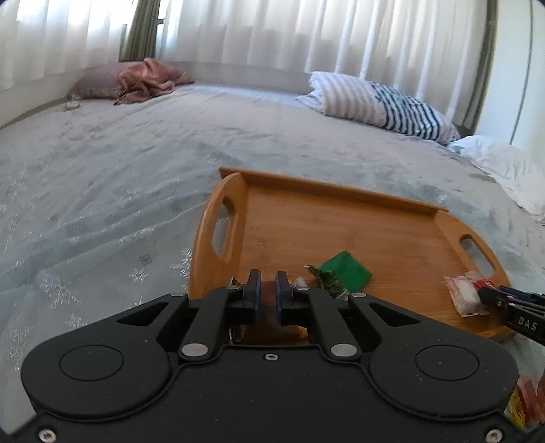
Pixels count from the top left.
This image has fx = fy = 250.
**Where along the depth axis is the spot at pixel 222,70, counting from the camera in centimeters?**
Somewhere near 139.5 centimeters.

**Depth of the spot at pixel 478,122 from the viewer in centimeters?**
That's 126.5 centimeters.

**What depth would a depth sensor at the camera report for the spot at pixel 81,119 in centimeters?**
Roughly 54.2 centimeters from the viewpoint.

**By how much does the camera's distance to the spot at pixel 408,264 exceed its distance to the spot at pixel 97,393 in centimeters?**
Looks like 22.0 centimeters.

